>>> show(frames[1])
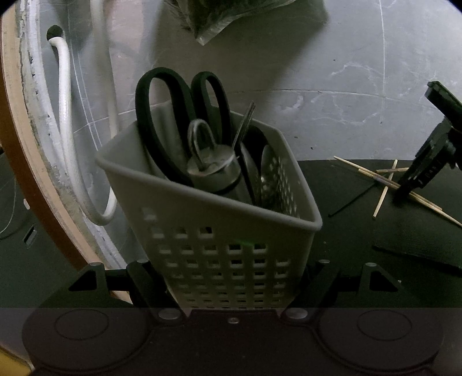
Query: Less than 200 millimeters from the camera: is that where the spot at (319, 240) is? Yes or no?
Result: no
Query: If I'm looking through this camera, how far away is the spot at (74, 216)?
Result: 362 millimeters
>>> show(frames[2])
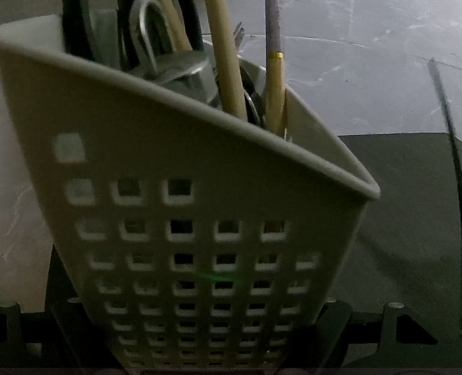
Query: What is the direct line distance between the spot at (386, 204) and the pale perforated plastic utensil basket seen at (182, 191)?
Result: 310 millimeters
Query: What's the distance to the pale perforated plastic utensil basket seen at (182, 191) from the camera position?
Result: 61 millimeters
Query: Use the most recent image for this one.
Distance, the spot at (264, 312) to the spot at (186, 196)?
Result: 40 millimeters
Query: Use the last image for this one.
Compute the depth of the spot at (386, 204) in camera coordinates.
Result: 313 millimeters
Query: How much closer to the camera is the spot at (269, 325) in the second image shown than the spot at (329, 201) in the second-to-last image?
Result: 227 millimeters
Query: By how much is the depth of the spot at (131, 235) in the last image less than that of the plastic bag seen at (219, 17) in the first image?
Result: 124 millimeters
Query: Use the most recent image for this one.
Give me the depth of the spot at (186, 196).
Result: 60 millimeters
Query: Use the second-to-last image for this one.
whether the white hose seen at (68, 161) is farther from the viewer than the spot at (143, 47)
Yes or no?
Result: no
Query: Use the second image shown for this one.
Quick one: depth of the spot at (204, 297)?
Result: 74 millimeters
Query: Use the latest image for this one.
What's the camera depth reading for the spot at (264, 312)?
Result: 78 millimeters
